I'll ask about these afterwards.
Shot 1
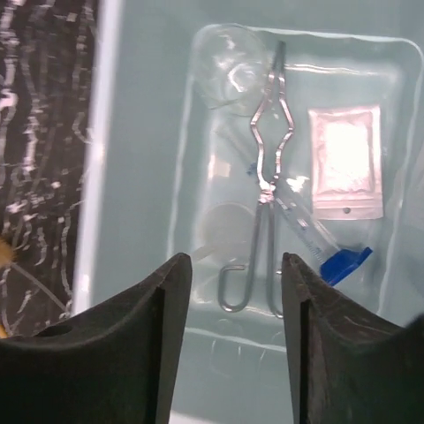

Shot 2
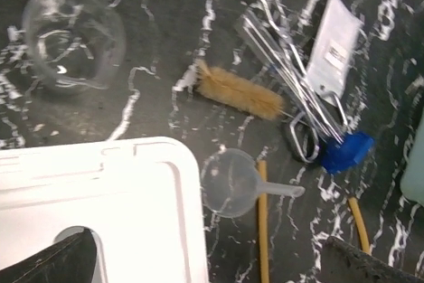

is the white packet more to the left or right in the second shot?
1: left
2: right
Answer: 2
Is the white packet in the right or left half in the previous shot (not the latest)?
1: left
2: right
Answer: 2
